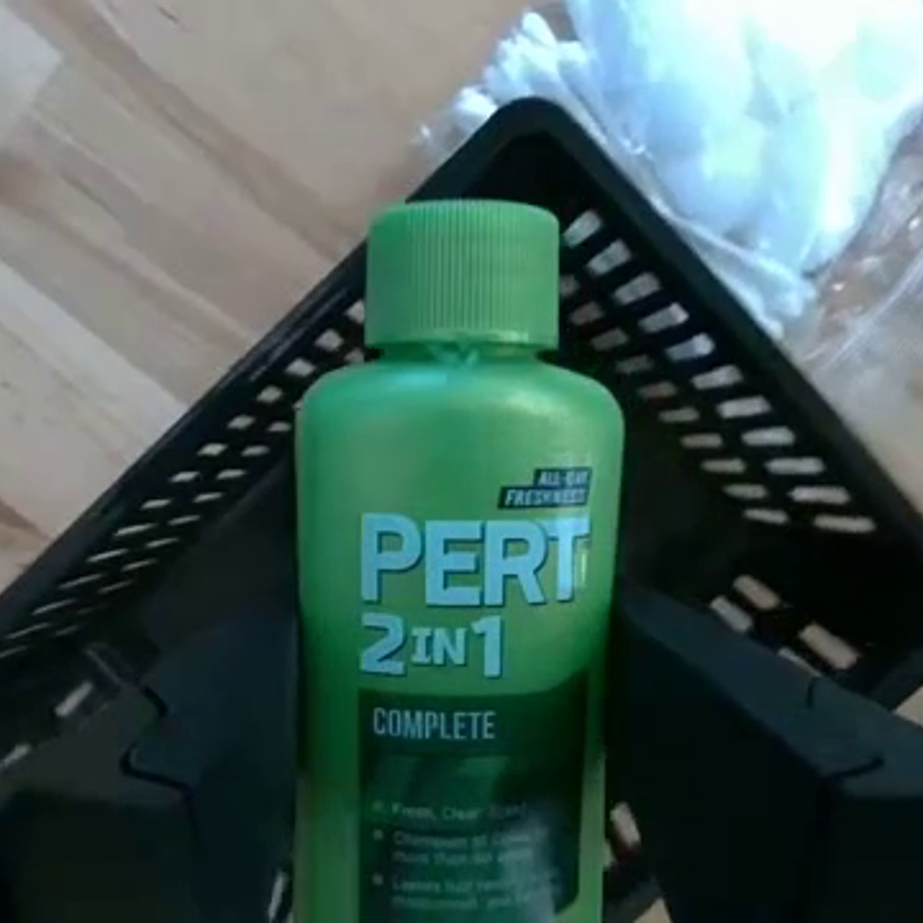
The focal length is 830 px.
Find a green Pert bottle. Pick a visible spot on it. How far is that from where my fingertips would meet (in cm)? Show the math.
Where the fingertips would meet: at (460, 602), depth ≈ 10.9 cm
Green Pert bottle: at (457, 437), depth ≈ 8.2 cm
Ahead = object depth - fingertip depth = 8.2 - 10.9 = -2.7 cm
Right of the fingertips ≈ -0.3 cm
Down from the fingertips ≈ -2.1 cm
Straight-line distance = √(ahead² + right² + down²) = √((-2.7)² + (-0.3)² + (-2.1)²) = 3.4 cm
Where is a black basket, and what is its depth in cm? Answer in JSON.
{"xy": [778, 534], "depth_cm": 16.8}
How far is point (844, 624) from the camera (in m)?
0.145
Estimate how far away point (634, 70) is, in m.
0.154
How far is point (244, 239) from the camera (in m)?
0.179
